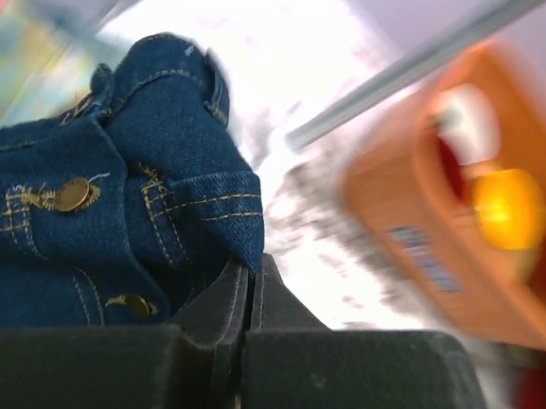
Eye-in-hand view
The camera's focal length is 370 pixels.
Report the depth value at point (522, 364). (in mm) Somewhere near 548mm.
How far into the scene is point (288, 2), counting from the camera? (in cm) I'd estimate 56cm.
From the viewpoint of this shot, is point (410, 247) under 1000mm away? yes
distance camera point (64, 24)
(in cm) It's roughly 33cm from the lens.
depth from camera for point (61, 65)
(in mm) That's 325mm.
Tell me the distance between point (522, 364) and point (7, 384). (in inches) About 27in.
